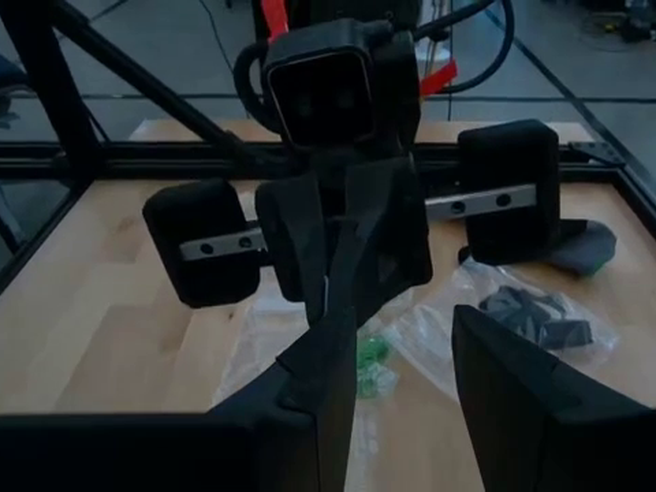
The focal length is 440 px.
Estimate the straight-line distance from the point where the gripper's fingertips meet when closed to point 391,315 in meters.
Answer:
0.319

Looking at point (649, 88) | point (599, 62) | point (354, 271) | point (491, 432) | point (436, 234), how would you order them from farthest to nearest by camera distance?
point (599, 62) → point (649, 88) → point (436, 234) → point (354, 271) → point (491, 432)

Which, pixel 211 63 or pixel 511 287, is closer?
pixel 511 287

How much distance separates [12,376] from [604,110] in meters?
2.910

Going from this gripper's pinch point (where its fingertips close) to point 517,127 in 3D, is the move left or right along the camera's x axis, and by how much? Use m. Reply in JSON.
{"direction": "right", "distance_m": 0.063}

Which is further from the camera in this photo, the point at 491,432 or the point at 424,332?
the point at 424,332

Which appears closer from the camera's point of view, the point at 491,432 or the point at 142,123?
the point at 491,432

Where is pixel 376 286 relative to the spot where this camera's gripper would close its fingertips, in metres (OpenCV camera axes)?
(0.001, -0.003, 0.064)

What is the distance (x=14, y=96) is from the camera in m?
1.433

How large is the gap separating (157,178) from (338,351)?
60.4cm

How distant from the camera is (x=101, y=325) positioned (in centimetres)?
43.4

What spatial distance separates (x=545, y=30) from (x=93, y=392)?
4.176 metres

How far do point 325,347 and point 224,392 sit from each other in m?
0.321

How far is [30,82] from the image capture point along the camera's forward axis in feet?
1.722

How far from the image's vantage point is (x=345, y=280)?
0.154 metres

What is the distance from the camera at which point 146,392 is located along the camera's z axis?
37.7cm

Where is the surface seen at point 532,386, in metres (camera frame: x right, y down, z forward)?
(0.030, 0.021, 0.063)

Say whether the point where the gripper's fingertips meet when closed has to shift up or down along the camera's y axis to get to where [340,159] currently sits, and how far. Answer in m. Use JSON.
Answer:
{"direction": "up", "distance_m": 0.060}

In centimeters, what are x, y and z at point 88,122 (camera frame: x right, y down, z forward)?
(-30.2, -15.6, 58.1)

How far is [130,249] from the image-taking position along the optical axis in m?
0.515

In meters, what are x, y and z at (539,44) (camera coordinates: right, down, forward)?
(1.617, -1.542, 3.275)

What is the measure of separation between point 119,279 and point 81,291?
3.7 centimetres

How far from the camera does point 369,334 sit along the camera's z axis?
40.4 centimetres

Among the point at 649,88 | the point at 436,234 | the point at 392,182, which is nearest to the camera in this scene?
the point at 392,182

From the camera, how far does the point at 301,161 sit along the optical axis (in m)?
0.218

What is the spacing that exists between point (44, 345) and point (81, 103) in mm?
305

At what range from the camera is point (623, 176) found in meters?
0.568
